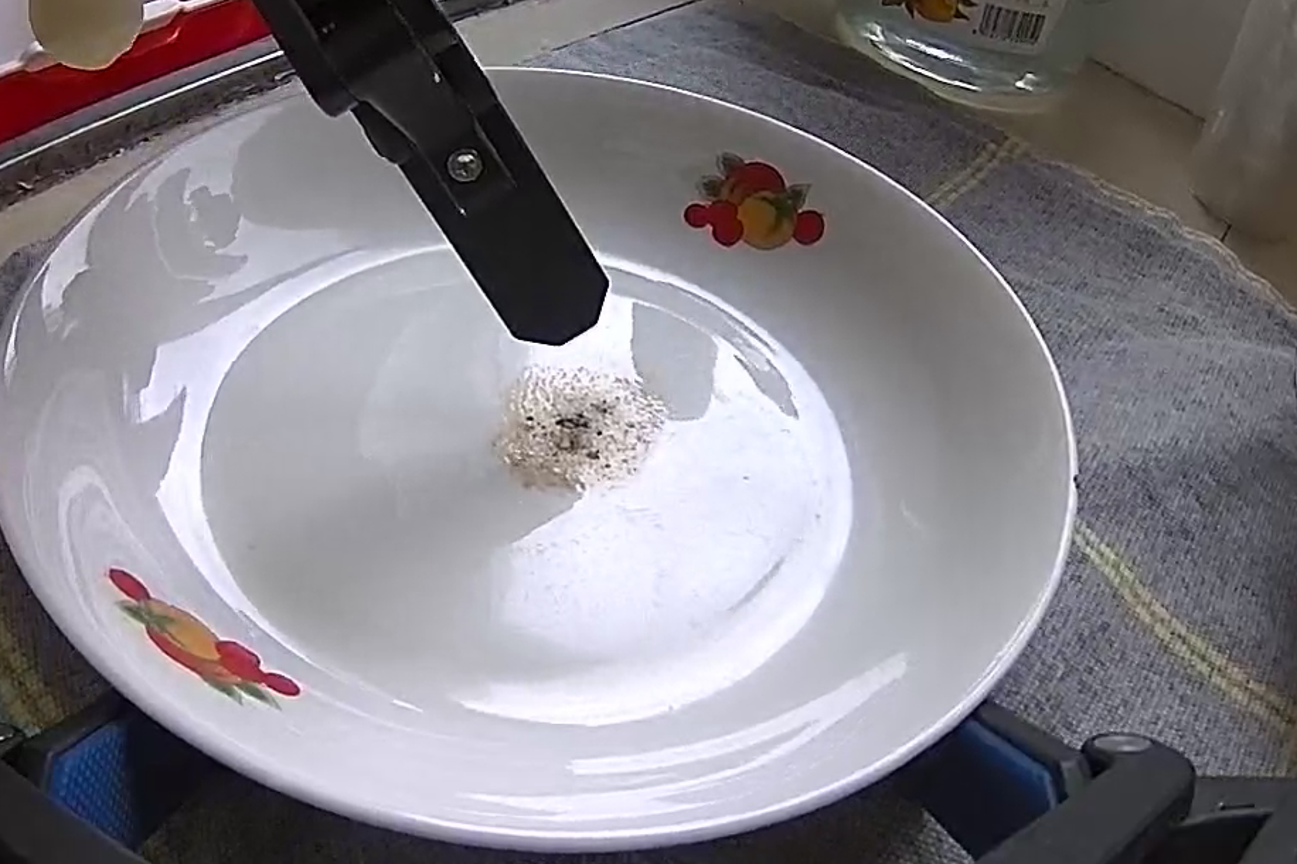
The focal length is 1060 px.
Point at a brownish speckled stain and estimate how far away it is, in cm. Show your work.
Location: (582, 424)
Endpoints: (505, 413), (657, 440)
Span in the image = √((657 - 505)² + (440 - 413)²) = 154 px
Actual span ≈ 2.6 cm
Depth = focal length × actual span / span in the image = 1060 × 2.6 / 154 = 17.9 cm
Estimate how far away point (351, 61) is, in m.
0.127
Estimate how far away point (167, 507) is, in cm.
14.8
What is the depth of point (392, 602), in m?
0.147
